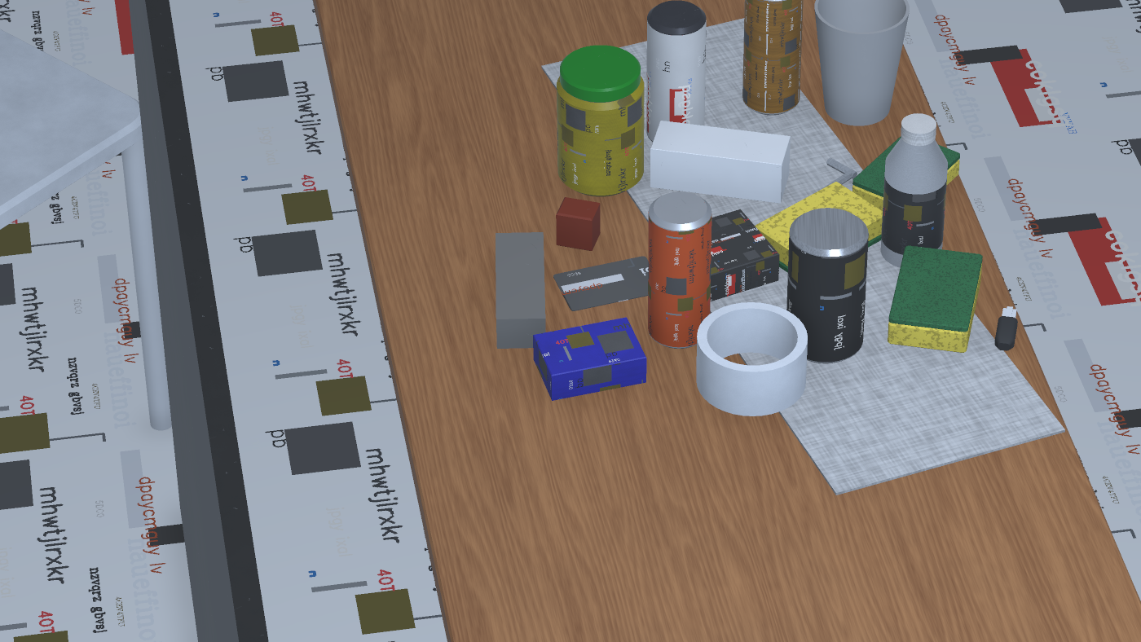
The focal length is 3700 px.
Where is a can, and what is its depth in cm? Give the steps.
Pixel: (829, 281)
Endpoints: (824, 363), (829, 208)
Size in the image = √((829 − 824)² + (363 − 208)²) = 155 px
Physical size ≈ 13.3 cm
Depth = focal length × physical size ÷ size in the image = 3700 × 13.3 ÷ 155 = 317.5 cm
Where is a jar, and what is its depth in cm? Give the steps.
Pixel: (600, 120)
Endpoints: (600, 45), (600, 196)
Size in the image = 196 − 45 = 151 px
Physical size ≈ 13.6 cm
Depth = focal length × physical size ÷ size in the image = 3700 × 13.6 ÷ 151 = 333.2 cm
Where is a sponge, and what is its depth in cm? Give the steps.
Pixel: (935, 299)
Endpoints: (894, 293), (976, 304)
Size in the image = √((976 − 894)² + (304 − 293)²) = 83 px
Physical size ≈ 7.0 cm
Depth = focal length × physical size ÷ size in the image = 3700 × 7.0 ÷ 83 = 312.0 cm
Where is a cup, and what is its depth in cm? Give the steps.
Pixel: (860, 56)
Endpoints: (820, 63), (898, 63)
Size in the image = 898 − 820 = 78 px
Physical size ≈ 7.1 cm
Depth = focal length × physical size ÷ size in the image = 3700 × 7.1 ÷ 78 = 336.8 cm
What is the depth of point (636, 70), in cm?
327.5
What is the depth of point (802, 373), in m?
3.094
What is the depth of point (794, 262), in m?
3.091
